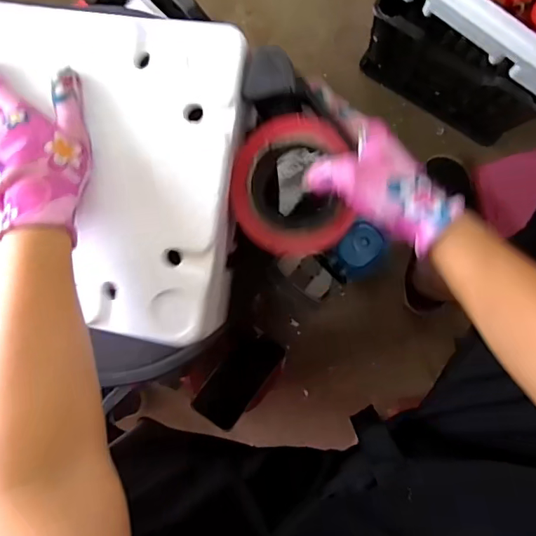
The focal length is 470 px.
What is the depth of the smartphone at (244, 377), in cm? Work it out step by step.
Opposite edges: (270, 338), (209, 420)
True size across the view ≈ 16.6 cm
Size in pixels = √((270 - 209)² + (420 - 338)²) = 102 px
Distance = focal length · true size / size in pixels = 470 · 16.6 / 102 = 76.5 cm
